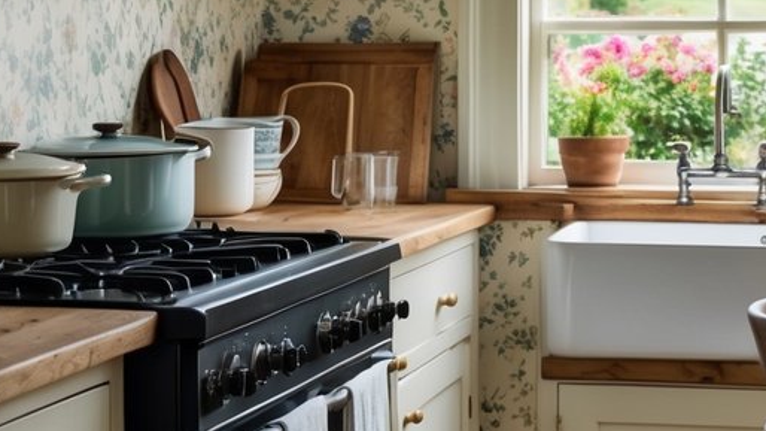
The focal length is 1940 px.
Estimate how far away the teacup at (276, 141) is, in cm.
377.9
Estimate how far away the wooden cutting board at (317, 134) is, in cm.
421.9
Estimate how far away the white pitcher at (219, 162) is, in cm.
360.0
